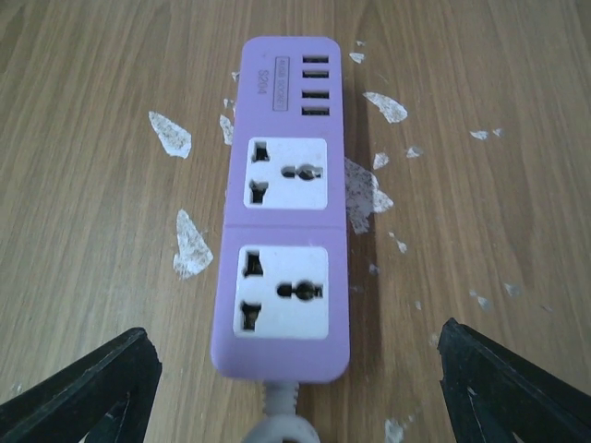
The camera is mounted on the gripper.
Operator: Give your best guess for how wide the purple power strip seen at (282, 299) is.
1. 0.047 m
2. 0.102 m
3. 0.222 m
Robot: 1
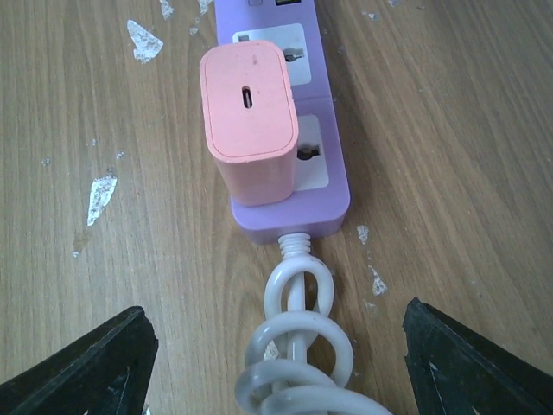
Operator: Give your best guess for how wide the pink socket block seen at (251, 118) is.
1. 0.085 m
2. 0.048 m
3. 0.027 m
4. 0.152 m
Robot: 3
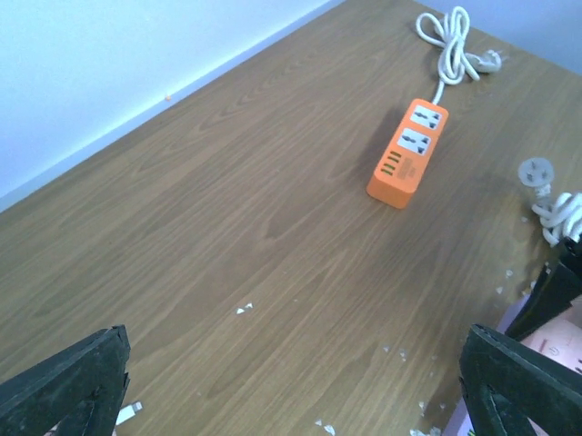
Operator: Give your best guess for how wide the orange power strip seen at (398, 172) is.
1. 0.030 m
2. 0.073 m
3. 0.020 m
4. 0.047 m
Robot: 4
